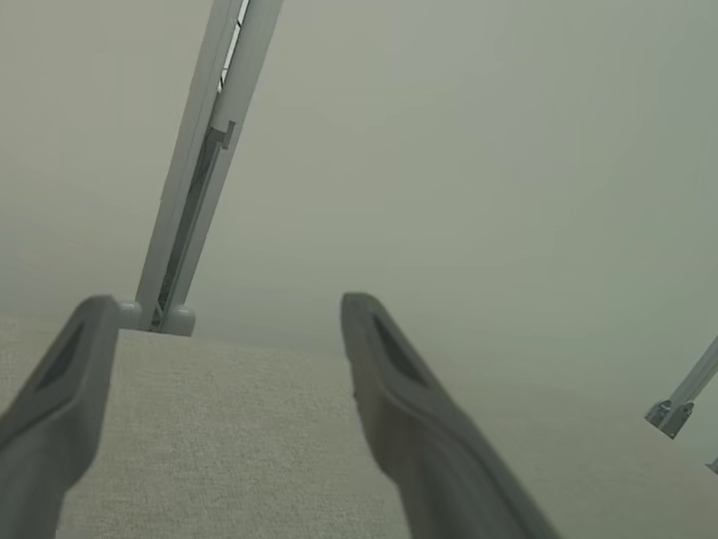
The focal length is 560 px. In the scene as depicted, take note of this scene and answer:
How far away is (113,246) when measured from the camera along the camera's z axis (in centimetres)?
65.3

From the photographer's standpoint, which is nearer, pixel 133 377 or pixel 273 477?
pixel 273 477

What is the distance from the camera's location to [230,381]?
41.9cm

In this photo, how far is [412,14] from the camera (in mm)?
677

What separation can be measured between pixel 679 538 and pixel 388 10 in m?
0.579

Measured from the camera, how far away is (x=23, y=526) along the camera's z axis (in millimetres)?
62

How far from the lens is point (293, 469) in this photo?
35.0 centimetres

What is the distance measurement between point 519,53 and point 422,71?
12.9 cm

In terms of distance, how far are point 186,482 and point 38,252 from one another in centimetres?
44.9

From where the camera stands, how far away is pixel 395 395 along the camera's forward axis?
82mm

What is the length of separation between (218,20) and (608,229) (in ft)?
2.197

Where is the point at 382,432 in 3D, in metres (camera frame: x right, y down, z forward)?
(0.003, 0.024, 0.084)

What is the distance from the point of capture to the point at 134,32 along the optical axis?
55.4cm

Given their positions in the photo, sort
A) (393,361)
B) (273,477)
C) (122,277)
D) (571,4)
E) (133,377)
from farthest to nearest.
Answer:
(571,4)
(122,277)
(133,377)
(273,477)
(393,361)

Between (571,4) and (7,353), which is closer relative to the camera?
(7,353)

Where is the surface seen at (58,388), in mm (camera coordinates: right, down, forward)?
(-44, 18, 75)

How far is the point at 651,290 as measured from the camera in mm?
1046

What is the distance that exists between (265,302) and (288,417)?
401mm

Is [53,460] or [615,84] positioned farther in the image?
[615,84]

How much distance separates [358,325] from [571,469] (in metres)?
0.467

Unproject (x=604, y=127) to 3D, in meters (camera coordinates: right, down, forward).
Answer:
(0.333, -0.197, 0.855)

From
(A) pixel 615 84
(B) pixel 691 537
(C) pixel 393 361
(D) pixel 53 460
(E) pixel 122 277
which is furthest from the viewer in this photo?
(A) pixel 615 84

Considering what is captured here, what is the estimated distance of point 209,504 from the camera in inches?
11.60
